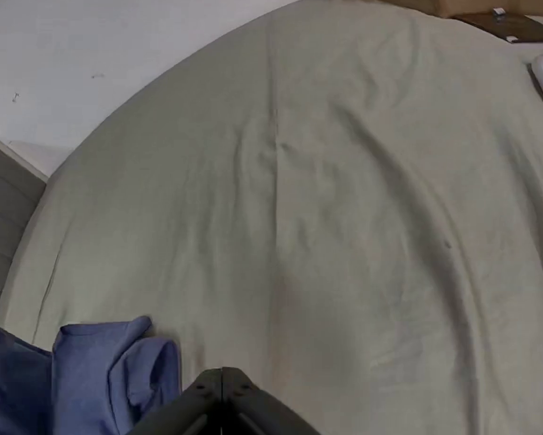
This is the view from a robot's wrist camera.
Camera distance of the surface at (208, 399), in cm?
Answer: 6.9 cm
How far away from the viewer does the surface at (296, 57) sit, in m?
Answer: 0.451 m
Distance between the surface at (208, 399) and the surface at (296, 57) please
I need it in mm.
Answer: 526 mm
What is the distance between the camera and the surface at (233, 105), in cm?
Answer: 42.5 cm
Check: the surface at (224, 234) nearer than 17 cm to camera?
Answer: Nope
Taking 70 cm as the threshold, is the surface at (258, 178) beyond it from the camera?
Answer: Nope
